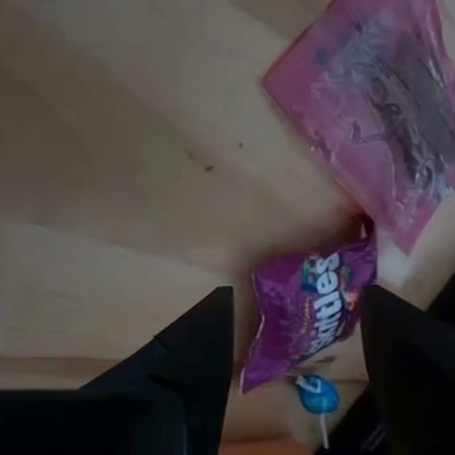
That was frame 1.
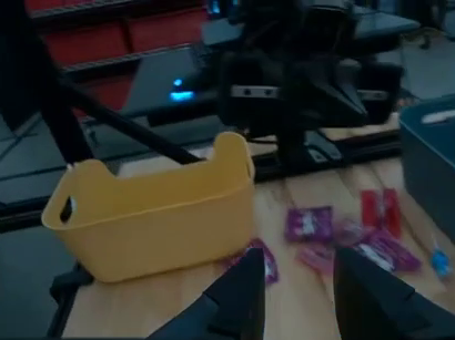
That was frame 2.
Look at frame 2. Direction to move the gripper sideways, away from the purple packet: left.
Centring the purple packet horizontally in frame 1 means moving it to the left.
